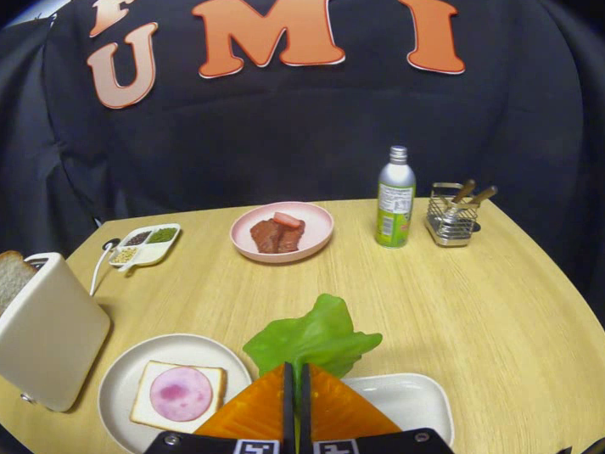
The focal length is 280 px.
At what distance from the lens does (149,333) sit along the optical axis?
33.5 centimetres

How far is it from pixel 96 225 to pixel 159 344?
3.289ft

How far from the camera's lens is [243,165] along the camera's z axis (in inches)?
30.02

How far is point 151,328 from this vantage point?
342 mm

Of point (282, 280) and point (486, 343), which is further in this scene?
point (282, 280)

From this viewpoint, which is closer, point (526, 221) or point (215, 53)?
point (215, 53)

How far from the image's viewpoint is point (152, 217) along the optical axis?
27.84 inches

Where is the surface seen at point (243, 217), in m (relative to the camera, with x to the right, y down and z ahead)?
(-0.126, -0.024, 0.594)

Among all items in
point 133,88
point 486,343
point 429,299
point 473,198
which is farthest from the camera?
point 133,88

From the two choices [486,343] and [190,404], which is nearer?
[190,404]

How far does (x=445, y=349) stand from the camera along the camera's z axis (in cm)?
27.9

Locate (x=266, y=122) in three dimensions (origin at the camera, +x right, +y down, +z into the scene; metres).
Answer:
(-0.094, -0.317, 0.682)

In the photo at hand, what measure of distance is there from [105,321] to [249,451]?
1.327 ft

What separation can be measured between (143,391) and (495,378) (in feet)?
1.341

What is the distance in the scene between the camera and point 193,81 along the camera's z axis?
627mm

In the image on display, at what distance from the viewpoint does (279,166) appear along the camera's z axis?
749 mm

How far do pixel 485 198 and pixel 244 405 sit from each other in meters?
0.467

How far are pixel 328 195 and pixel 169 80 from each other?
61.4 centimetres

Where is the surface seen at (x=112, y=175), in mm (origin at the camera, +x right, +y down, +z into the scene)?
(-701, -242, 847)

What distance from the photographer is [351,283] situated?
411mm

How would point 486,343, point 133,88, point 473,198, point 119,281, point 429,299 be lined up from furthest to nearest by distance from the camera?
1. point 133,88
2. point 119,281
3. point 473,198
4. point 429,299
5. point 486,343

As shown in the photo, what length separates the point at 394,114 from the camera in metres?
0.617

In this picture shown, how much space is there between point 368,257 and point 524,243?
349 mm
